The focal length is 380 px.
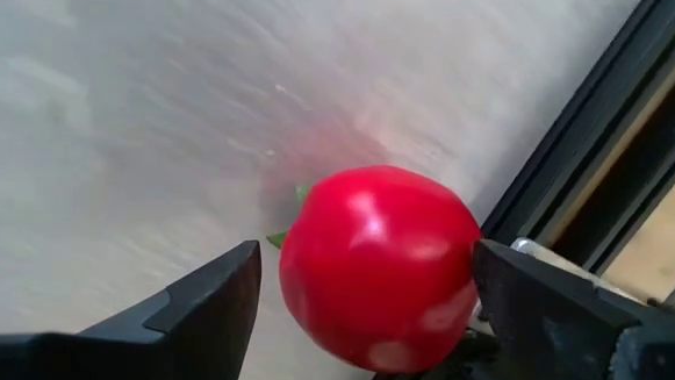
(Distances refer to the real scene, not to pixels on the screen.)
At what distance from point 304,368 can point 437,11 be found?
0.176m

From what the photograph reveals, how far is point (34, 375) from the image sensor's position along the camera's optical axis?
36 mm

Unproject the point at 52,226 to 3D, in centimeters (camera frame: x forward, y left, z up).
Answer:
(13.5, 10.3, -1.3)

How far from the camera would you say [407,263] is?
0.109 metres

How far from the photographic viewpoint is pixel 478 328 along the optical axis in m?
0.183

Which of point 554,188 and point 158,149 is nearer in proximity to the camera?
point 158,149

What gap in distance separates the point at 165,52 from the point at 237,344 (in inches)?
3.81

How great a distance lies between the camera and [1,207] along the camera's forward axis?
0.128 meters

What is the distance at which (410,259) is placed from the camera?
0.357 ft

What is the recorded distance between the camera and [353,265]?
4.34 inches

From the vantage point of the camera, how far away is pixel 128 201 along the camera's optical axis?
0.456 ft

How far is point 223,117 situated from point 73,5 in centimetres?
5.5

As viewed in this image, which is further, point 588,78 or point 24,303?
point 588,78

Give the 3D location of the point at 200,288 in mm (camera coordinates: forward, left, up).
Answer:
(74, 27, -19)

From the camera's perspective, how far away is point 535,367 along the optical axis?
0.079 meters

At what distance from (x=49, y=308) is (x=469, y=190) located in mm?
185

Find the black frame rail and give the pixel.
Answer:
[610, 144]
